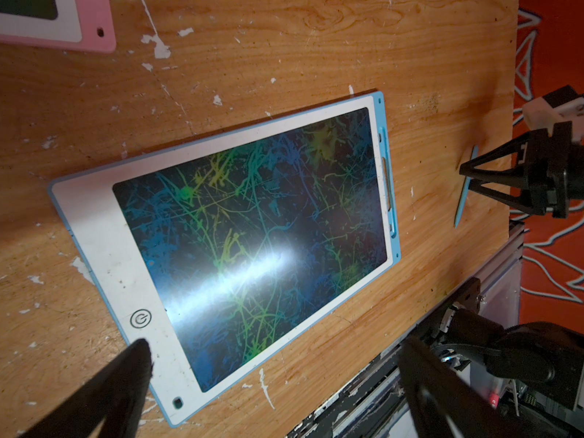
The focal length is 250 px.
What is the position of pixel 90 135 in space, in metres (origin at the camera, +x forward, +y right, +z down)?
(0.136, -0.120, -0.047)

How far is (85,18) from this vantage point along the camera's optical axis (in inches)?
4.90

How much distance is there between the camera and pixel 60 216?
0.430 feet

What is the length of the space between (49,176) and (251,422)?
9.91 inches

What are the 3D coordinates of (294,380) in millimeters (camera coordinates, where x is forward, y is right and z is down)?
(258, 1, 156)

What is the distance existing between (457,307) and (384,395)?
0.17 meters

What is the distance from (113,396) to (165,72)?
16.5 cm

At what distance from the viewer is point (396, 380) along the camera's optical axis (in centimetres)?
37.0

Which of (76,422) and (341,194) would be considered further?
(341,194)

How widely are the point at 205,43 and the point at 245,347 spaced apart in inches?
8.91

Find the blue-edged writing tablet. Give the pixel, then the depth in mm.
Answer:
(243,234), 198 mm

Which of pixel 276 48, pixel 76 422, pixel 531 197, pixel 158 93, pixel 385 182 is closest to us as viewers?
pixel 76 422

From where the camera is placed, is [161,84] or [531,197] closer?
[161,84]

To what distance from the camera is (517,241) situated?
1.822 feet

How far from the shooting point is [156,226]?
0.16 metres

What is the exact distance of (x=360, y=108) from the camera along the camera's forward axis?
0.25 m

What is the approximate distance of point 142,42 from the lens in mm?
143

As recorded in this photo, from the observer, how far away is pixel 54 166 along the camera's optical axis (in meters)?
0.13
